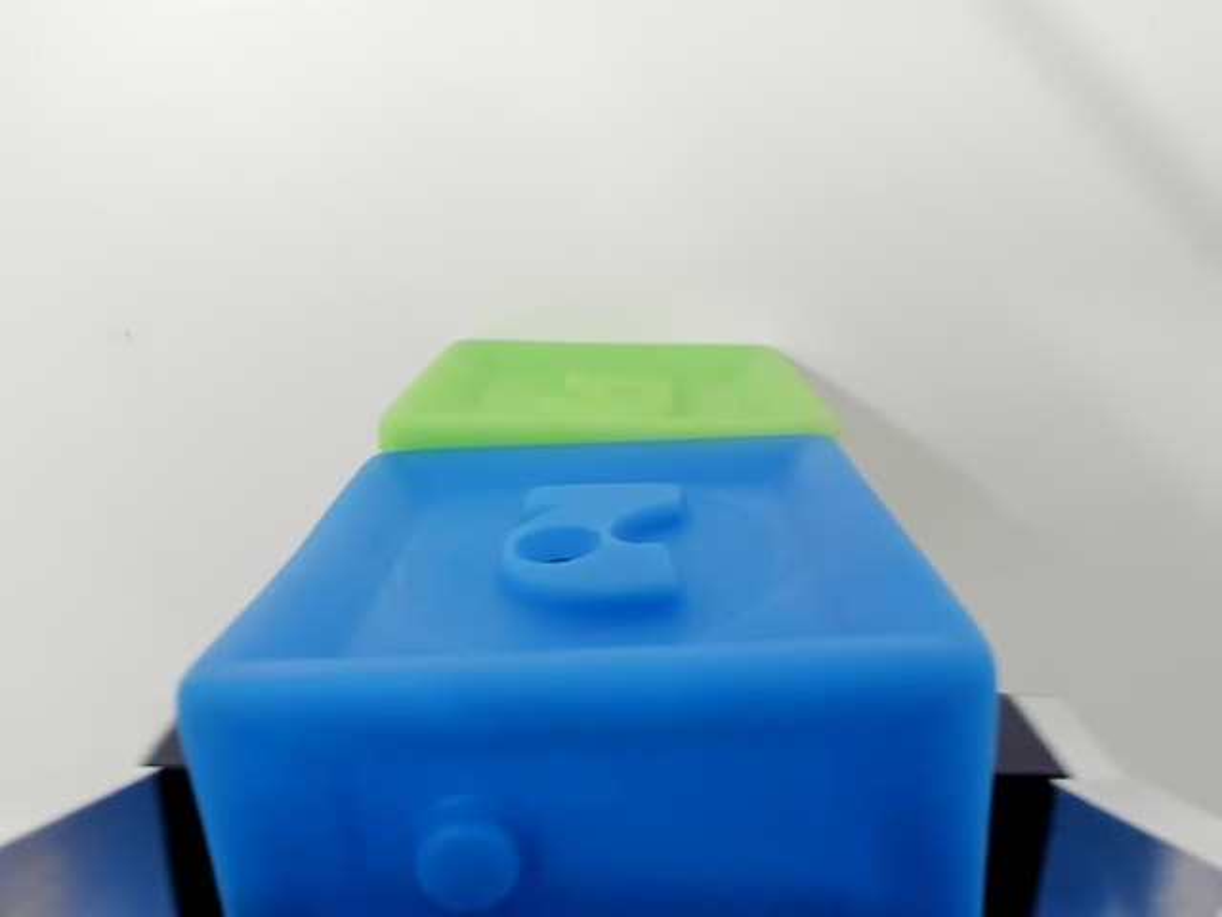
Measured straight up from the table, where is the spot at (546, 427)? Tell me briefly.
It's 0.048 metres up.

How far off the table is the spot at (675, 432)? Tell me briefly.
It's 0.047 metres up.

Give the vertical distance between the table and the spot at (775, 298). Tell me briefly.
It's 0.000 metres up.

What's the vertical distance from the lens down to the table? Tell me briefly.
The camera is at 0.155 metres.

